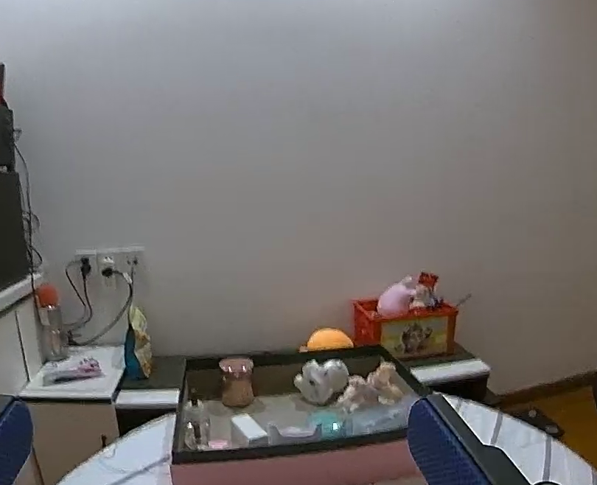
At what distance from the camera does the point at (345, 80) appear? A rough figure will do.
152 centimeters

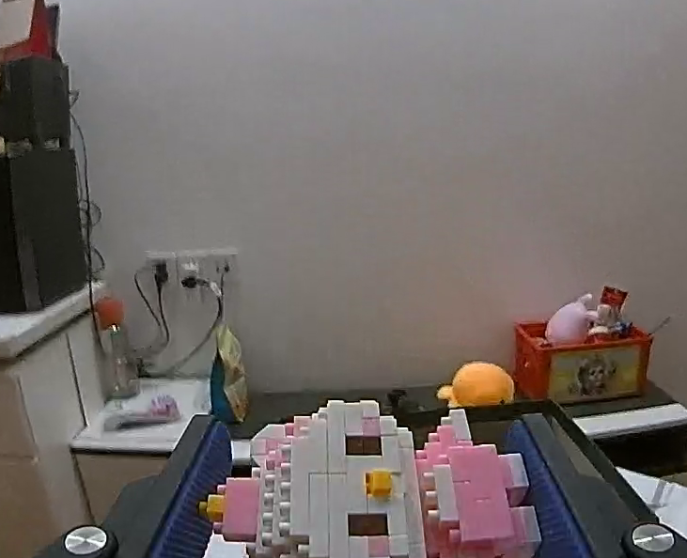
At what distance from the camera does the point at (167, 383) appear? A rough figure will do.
145 centimeters

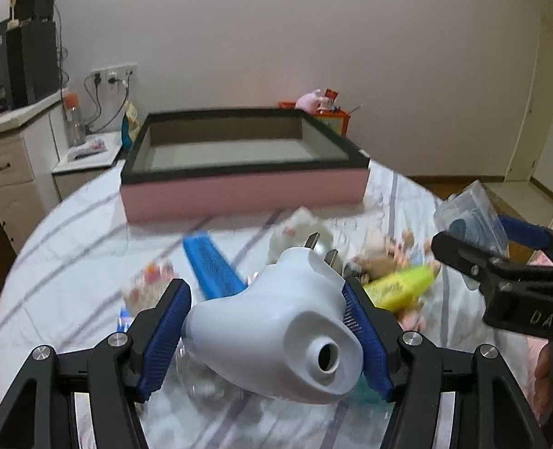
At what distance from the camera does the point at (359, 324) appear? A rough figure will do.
9 centimeters

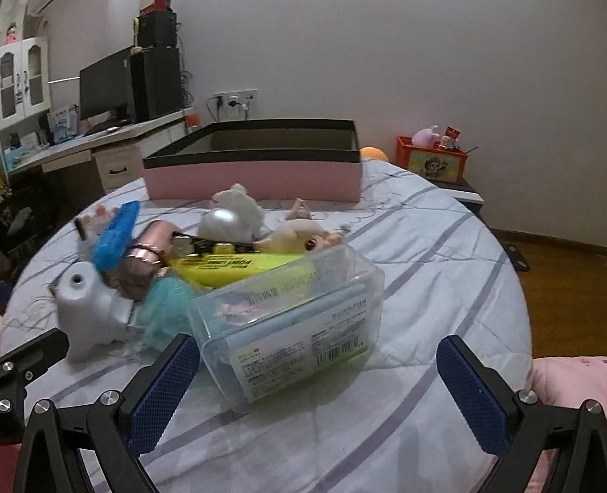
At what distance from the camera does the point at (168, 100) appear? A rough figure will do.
116 centimeters

